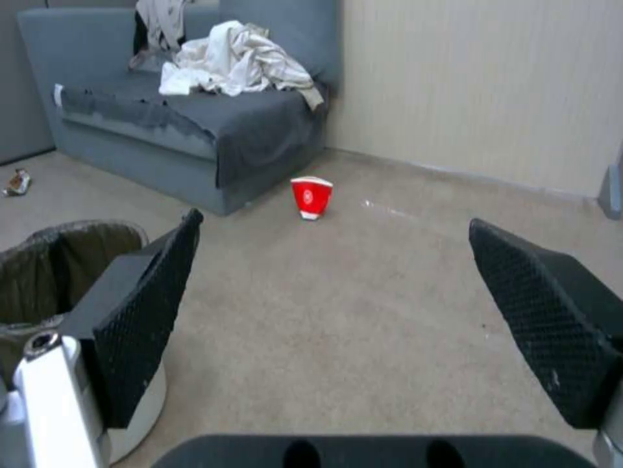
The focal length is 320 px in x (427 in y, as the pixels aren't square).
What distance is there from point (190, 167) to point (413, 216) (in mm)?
827

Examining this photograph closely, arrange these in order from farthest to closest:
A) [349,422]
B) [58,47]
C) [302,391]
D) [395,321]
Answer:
[58,47] > [395,321] > [302,391] > [349,422]

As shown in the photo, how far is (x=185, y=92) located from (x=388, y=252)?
3.089 ft

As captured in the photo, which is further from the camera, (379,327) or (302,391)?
(379,327)

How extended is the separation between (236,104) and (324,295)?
26.07 inches

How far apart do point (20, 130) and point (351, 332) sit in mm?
2031

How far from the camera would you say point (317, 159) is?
62.76 inches

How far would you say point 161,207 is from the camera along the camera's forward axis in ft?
4.098

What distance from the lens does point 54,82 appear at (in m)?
1.612

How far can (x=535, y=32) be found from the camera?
113.0cm

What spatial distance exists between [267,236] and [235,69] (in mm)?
623

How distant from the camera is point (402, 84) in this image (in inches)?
55.77

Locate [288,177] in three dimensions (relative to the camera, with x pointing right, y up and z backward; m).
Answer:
(-0.109, 0.200, -1.428)

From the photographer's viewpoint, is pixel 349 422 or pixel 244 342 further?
pixel 244 342

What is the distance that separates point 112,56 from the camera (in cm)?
178.9

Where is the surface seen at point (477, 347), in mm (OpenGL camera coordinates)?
(360, -180, -689)

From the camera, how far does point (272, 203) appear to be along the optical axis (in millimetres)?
1252

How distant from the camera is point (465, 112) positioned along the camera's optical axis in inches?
52.12

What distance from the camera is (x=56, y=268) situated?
58.4 centimetres

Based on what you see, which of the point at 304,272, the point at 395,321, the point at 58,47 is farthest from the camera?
the point at 58,47

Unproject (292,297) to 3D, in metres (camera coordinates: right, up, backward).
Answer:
(-0.054, -0.119, -0.841)

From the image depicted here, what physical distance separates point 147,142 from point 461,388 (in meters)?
1.275
